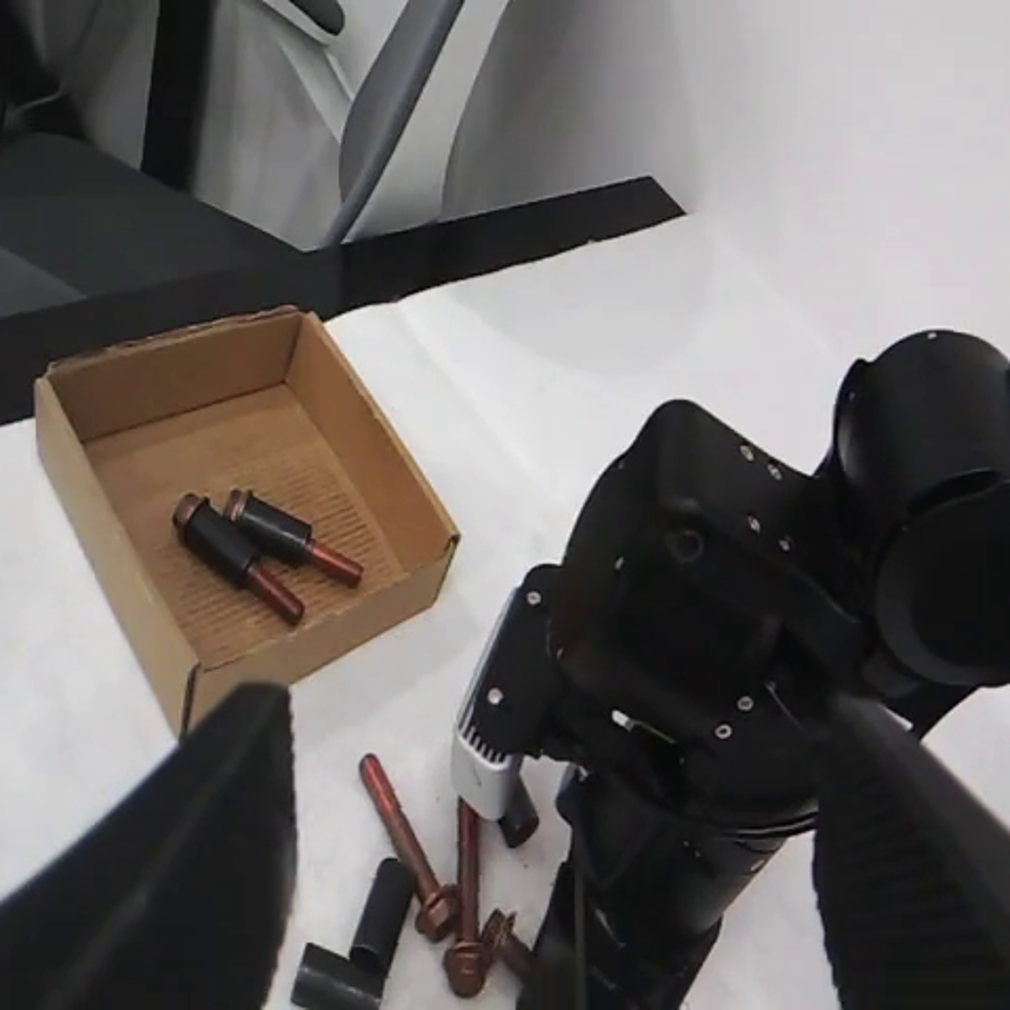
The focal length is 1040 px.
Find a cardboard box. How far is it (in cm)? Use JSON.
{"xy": [97, 495], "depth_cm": 40.9}
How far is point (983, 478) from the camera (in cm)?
20.9
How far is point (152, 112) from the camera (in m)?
1.311
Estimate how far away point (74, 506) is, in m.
0.432
